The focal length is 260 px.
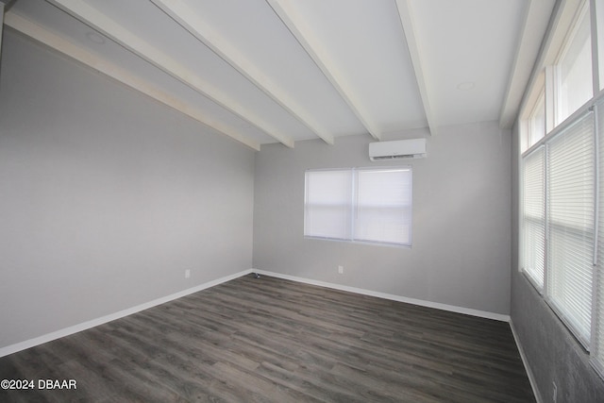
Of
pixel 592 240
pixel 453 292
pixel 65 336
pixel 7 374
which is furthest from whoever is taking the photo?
pixel 453 292

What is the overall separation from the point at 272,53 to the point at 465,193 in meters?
3.03

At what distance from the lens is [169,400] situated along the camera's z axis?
74.1 inches

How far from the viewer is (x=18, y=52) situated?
7.97 ft

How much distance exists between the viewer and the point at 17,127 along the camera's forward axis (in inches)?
95.8

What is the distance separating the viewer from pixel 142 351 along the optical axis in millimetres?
2484

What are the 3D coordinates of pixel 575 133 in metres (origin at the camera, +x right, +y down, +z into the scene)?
(1.52, -0.38, 1.43)

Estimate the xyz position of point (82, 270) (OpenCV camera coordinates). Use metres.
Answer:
(-2.45, 0.77, 2.89)

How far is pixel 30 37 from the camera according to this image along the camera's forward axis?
7.83ft

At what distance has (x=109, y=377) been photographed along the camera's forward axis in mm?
2121

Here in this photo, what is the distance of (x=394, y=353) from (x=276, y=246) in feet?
9.76

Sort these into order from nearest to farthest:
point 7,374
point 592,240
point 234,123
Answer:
point 592,240, point 7,374, point 234,123

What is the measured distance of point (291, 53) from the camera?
8.01 ft

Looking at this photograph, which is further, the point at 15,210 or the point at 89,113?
the point at 89,113

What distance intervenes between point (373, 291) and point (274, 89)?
3.28 metres

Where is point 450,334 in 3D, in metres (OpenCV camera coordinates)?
(1.67, 1.50, 2.91)

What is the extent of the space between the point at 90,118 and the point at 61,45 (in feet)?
2.36

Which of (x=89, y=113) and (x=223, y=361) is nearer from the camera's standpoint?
(x=223, y=361)

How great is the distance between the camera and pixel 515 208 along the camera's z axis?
2998 mm

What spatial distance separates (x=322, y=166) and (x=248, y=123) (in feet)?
4.84

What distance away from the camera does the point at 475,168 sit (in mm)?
3484

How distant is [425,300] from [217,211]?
3608 mm

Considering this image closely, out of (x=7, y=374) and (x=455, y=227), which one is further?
(x=455, y=227)
